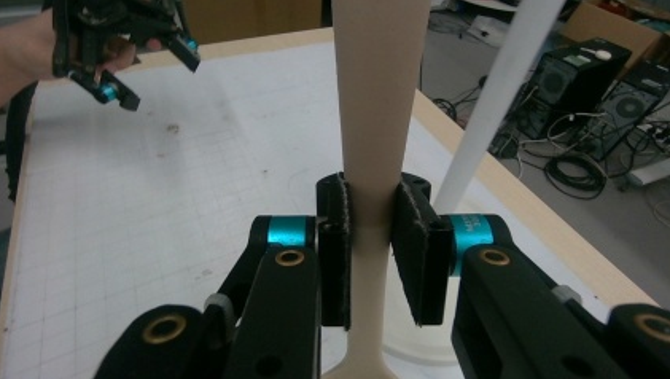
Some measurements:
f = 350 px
* **pole pixel:** <497, 94>
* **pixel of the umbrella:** Not in the image.
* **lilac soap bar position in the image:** Not in view.
* **viewer distance to pixel <42, 129>:** 45.7 cm.
